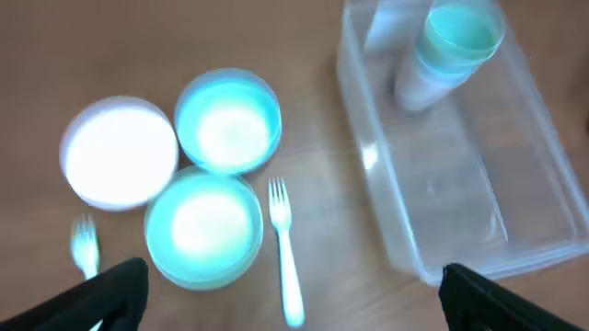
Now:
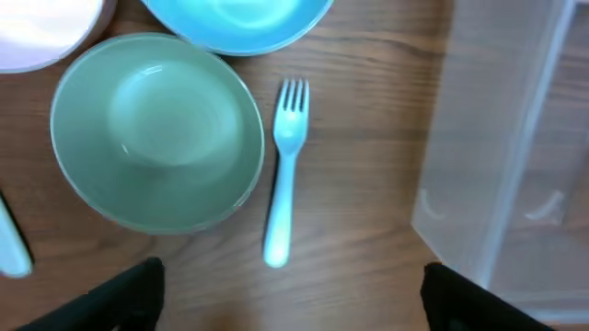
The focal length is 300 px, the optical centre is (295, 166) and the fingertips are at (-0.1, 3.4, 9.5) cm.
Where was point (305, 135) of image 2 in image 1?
[290, 216]
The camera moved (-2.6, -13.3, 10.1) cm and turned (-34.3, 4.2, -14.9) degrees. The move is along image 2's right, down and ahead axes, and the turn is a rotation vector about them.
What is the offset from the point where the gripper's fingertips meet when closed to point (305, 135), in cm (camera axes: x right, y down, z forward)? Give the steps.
Match in image 1: (290, 216)
Lens distortion: small
Without the rotation = (290, 216) rotated by (34.3, -4.2, 14.9) degrees = (278, 22)
Shift in y = 22 - 135 = -113 px
Pixels from centre = 22 - 166 = -144 px
Depth = (focal length * move down - pixels from centre * move ahead) / shift = (300 * (-13.3) - (-144) * 10.1) / (-113) = (-3990 - (-1454.4)) / (-113) = -2535.6 / (-113) = 22.4 cm
Right of the camera = (x - centre x) * depth / focal length = (305 - 295) * 22.4 / 300 = 0.7 cm
Down from the camera = (y - centre y) * depth / focal length = (135 - 166) * 22.4 / 300 = -2.3 cm
From the fingertips = (right, down, depth) - fingertips = (0.7, -2.3, 22.4) - (-0.1, 3.4, 9.5) = (0.8, -5.7, 12.9) cm
Between the fingers? no
